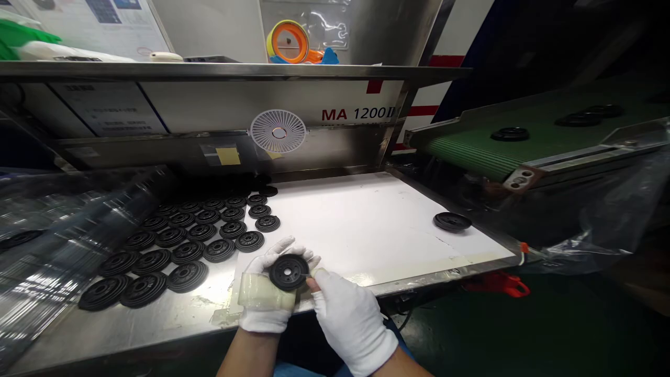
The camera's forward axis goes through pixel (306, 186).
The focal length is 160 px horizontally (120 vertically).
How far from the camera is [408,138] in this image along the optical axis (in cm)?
57.5

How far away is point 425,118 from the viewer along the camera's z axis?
0.786 m

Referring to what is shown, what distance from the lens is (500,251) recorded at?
1.148ft

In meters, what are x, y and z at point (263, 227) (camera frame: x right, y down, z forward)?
(-0.108, 0.137, 0.410)

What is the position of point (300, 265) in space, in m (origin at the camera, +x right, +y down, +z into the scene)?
(-0.010, 0.180, 0.280)

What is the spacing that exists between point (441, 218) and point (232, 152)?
68.6 cm

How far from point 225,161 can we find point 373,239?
585 mm

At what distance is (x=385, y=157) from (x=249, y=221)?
64.7 centimetres

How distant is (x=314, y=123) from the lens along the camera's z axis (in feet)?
2.118

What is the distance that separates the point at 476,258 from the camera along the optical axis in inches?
13.20

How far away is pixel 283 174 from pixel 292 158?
15.6 cm

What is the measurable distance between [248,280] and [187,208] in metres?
0.379

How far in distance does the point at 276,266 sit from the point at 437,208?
0.478 m

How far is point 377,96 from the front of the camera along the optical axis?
0.617m

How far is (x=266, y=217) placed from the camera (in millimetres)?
428

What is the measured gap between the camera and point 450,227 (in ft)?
1.294

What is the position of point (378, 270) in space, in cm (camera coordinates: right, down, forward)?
(13.7, 21.5, 31.4)

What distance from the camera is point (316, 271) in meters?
0.256
